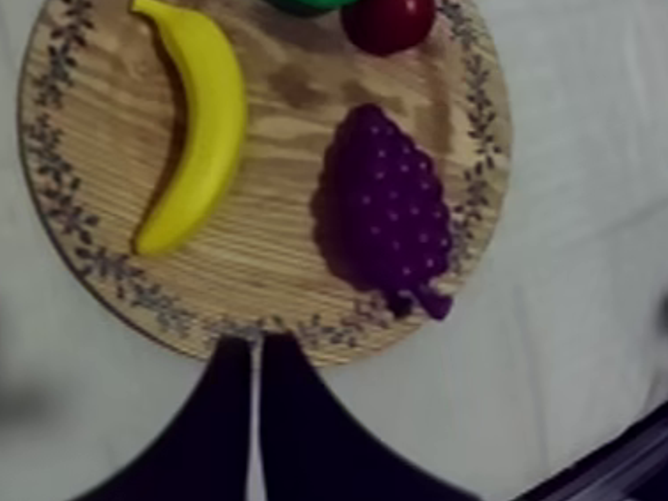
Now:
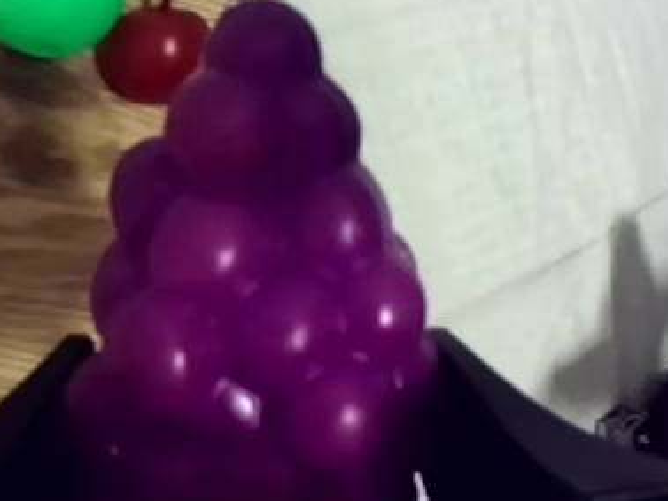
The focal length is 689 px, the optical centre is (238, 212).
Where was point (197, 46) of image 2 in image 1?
[431, 9]
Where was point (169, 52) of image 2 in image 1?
[410, 10]
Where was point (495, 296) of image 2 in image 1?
[617, 230]
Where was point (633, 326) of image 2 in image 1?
out of view
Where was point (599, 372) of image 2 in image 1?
out of view
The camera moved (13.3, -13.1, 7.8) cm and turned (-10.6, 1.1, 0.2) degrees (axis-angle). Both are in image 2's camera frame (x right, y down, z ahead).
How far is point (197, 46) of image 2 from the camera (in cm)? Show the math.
Same point in image 1: (431, 9)
Lens distortion: too large to triangulate
Depth ≈ 30.8 cm
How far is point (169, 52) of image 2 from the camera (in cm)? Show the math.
Same point in image 1: (410, 10)
Lens distortion: too large to triangulate
Depth ≈ 30.4 cm
